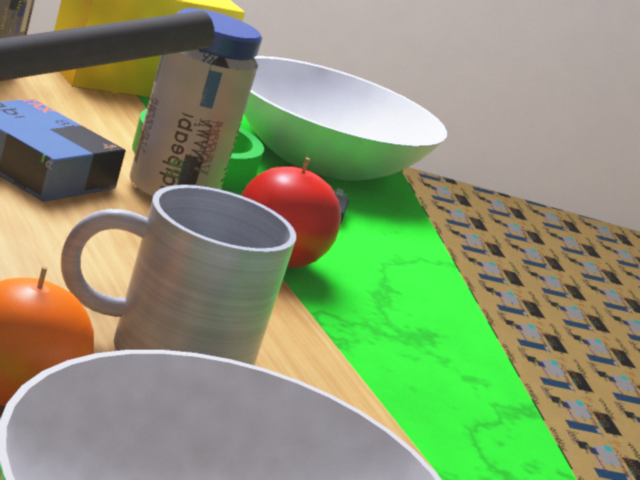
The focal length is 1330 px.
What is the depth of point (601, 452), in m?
2.793
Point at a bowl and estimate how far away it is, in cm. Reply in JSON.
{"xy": [340, 112], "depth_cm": 113.3}
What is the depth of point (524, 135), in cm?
424.2
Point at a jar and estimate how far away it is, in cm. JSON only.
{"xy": [197, 110], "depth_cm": 84.6}
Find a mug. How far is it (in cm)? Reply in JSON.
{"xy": [191, 272], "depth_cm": 63.7}
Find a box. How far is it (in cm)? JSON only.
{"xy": [54, 153], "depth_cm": 82.0}
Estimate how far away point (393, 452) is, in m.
0.570
